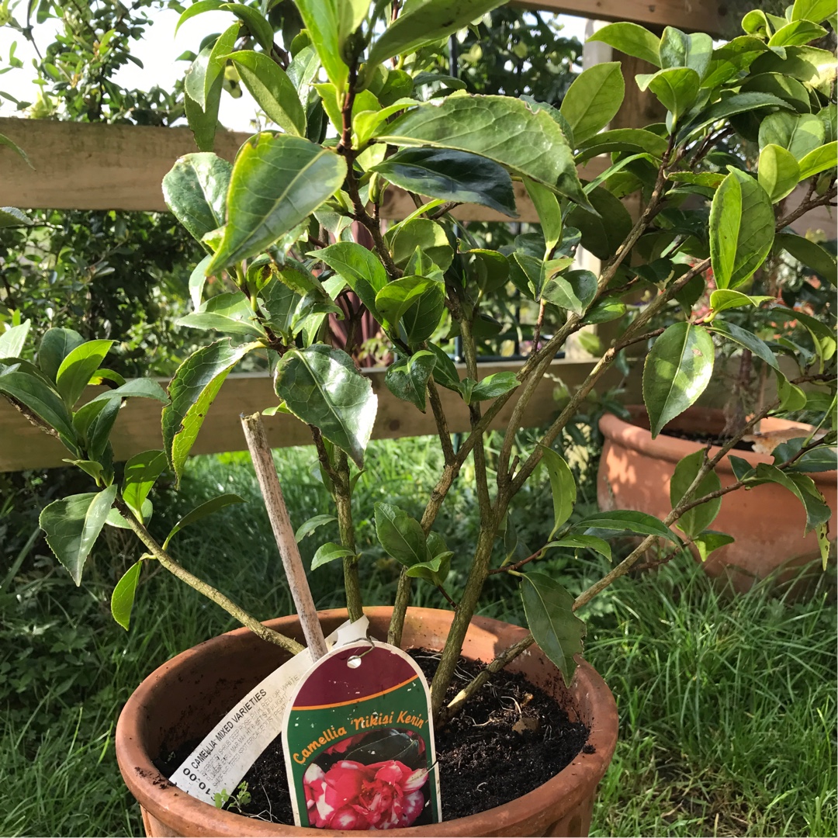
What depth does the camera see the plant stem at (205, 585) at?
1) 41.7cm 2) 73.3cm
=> 2
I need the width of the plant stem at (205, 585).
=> 0.7cm
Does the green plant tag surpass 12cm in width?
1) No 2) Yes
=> 1
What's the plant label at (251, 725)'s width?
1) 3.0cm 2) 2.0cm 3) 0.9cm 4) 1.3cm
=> 1
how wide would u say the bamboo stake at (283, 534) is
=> 1.1cm
